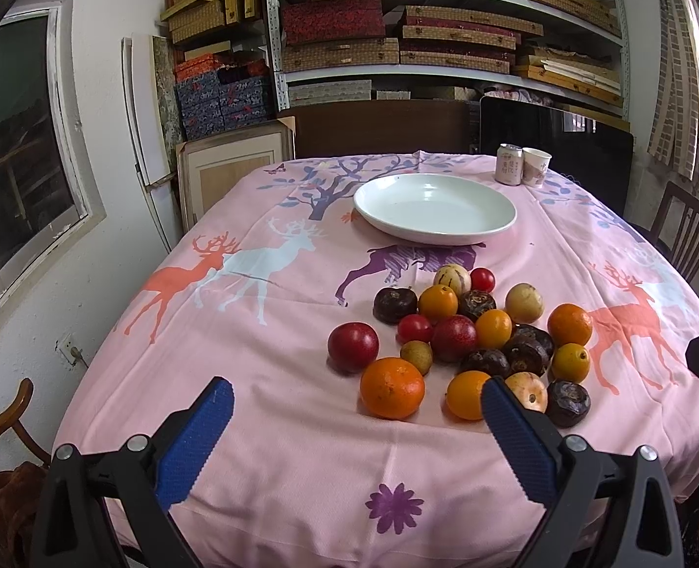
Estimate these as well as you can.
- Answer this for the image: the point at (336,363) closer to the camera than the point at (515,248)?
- Yep.
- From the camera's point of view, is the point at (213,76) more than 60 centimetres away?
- Yep.
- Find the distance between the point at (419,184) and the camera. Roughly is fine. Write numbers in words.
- Fifty-four centimetres.
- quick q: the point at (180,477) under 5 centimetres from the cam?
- Nope.
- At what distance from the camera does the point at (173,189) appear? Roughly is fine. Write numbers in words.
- One hundred thirty-nine centimetres.
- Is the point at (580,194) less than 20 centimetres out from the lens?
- Nope.
